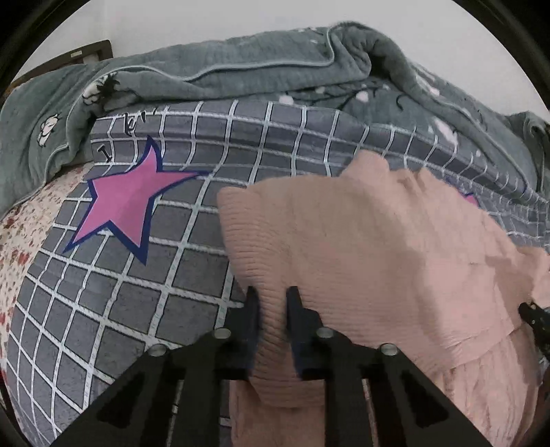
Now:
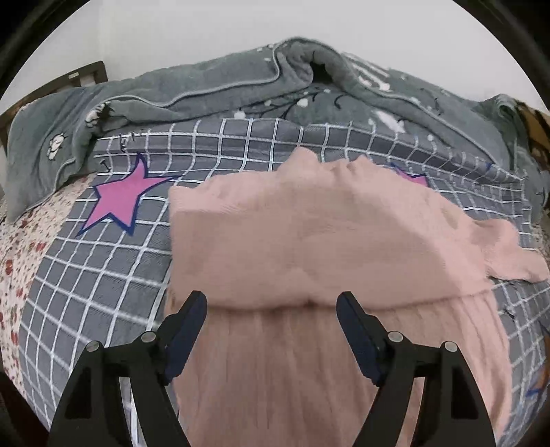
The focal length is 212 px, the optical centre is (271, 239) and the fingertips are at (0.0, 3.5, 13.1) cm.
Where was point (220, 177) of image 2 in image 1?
[275, 179]
